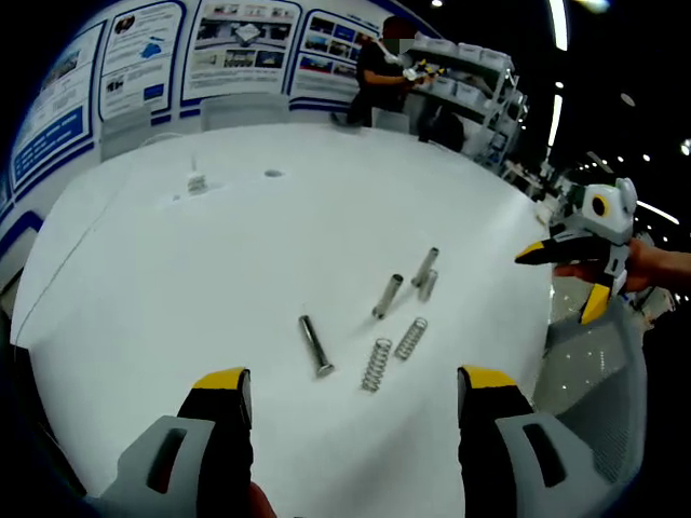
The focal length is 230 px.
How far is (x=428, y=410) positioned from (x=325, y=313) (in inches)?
5.59

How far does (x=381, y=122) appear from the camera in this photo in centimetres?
131.4

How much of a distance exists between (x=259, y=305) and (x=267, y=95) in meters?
1.020

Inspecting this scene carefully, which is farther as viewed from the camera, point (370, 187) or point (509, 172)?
point (509, 172)

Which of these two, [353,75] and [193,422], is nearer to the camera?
[193,422]

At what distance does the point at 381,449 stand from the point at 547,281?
547 millimetres

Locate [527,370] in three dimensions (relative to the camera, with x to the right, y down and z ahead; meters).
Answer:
(0.242, 0.145, 0.219)

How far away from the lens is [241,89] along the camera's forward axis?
1.369m

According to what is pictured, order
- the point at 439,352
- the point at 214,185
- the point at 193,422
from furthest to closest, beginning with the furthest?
1. the point at 214,185
2. the point at 439,352
3. the point at 193,422

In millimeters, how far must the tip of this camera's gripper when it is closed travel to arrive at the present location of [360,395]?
81

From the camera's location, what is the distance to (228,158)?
1.572ft

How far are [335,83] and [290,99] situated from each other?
0.544 metres

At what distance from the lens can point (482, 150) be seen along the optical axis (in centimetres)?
214.2

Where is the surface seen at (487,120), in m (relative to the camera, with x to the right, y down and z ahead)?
(1.321, -1.394, 1.592)

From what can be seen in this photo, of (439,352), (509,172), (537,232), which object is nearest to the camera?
(439,352)

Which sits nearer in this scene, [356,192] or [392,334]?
[392,334]

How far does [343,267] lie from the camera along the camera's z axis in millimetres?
287

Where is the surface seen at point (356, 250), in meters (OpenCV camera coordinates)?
(0.009, -0.019, 0.317)

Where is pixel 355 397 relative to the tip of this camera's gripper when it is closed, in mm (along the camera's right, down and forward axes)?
(1, 56, 58)

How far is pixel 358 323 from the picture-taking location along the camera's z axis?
0.231 meters

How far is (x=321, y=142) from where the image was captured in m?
0.709

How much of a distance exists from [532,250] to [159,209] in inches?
22.19

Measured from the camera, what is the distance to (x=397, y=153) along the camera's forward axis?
831 mm

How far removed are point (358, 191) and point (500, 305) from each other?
346mm

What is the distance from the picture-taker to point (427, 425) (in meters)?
0.161

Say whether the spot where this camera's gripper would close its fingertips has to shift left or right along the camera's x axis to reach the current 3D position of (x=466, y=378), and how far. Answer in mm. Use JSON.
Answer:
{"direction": "right", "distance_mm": 54}

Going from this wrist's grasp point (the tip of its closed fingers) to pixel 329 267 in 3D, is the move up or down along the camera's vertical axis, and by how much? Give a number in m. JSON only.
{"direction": "up", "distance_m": 0.056}
